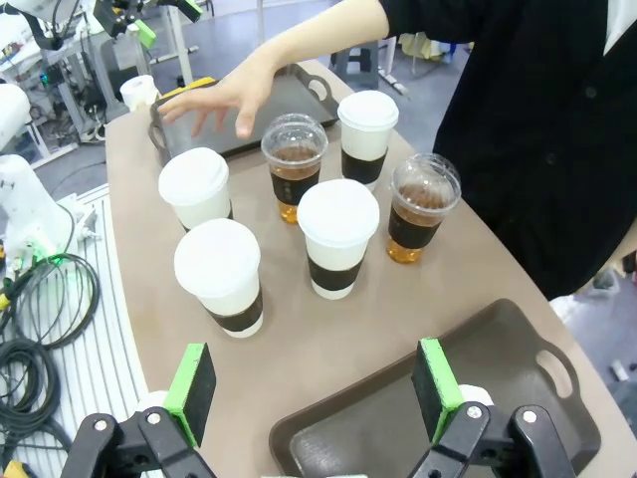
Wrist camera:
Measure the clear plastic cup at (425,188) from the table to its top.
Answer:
Approximately 0.173 metres.
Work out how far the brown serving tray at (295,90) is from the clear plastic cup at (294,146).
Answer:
Approximately 0.448 metres.
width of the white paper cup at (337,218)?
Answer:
Approximately 0.080 metres.
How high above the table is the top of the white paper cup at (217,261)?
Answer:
Approximately 0.167 metres.
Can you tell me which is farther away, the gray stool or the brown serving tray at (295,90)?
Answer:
The gray stool.
